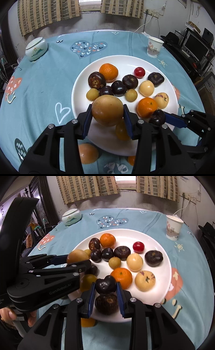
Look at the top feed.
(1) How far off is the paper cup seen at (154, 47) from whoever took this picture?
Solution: 27.0 cm, roughly.
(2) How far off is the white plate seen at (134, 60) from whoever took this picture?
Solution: 24.0 cm, roughly.
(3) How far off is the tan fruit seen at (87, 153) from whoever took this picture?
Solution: 9.8 cm, roughly.
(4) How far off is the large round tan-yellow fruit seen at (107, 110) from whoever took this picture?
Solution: 9.6 cm, roughly.
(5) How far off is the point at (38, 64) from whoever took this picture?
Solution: 25.1 cm, roughly.
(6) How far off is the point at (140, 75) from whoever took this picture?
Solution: 21.3 cm, roughly.
